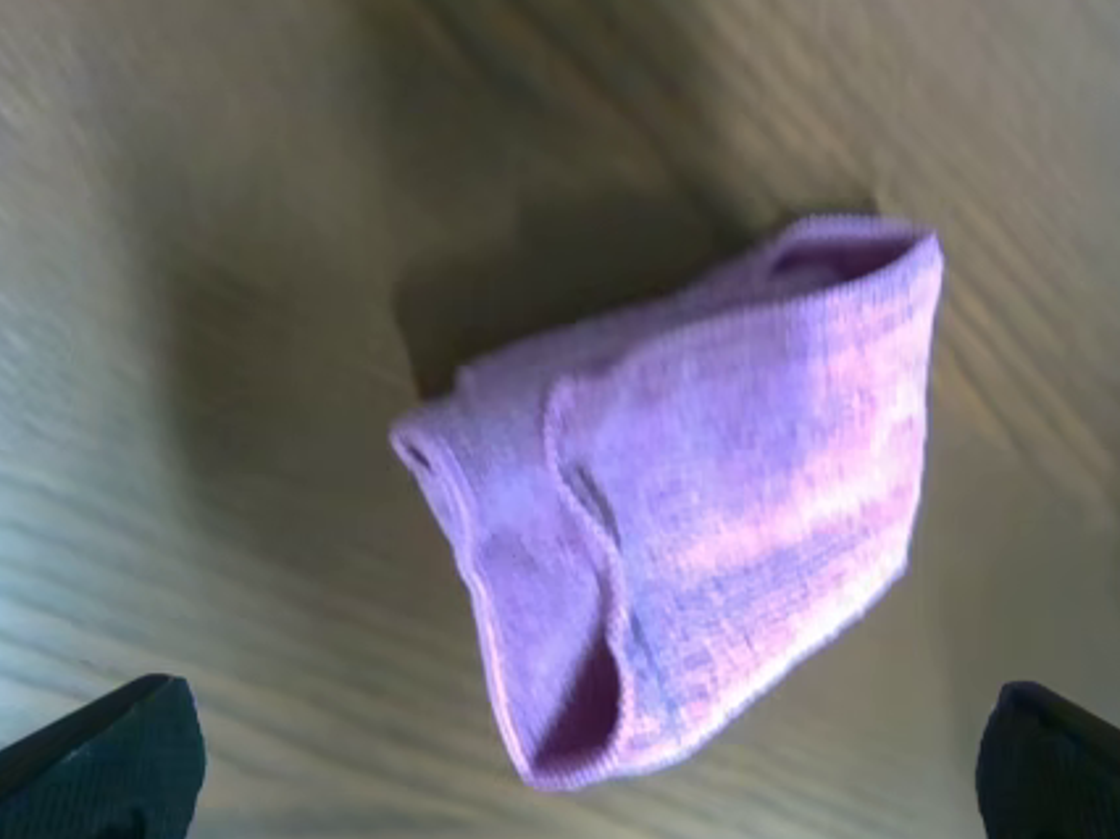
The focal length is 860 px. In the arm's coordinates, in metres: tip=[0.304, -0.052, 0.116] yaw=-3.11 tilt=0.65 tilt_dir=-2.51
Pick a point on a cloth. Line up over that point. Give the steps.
Cloth: at (661, 458)
Where the gripper would land: (295, 509)
Error right in the image ≈ 0.071 m
Error up in the image ≈ 0.014 m
Image right, in the arm's axes = (cos(yaw), sin(yaw)) = (cos(-3.11), sin(-3.11)) = (-1.000, -0.032)
Image up, in the arm's axes = (-sin(yaw), cos(yaw)) = (0.032, -1.000)
Move = error right × image right + error up × image up = 0.071 × (-1.000, -0.032) + 0.014 × (0.032, -1.000) = (-0.071, -0.016) m
New position = tip + move = (0.304, -0.052) + (-0.071, -0.016) = (0.233, -0.068) m
Length of the move = √((-0.071)² + (-0.016)²) = 0.073 m
Lined up to begin with (within 0.02 m)? 0.073 ≥ 0.02, so no
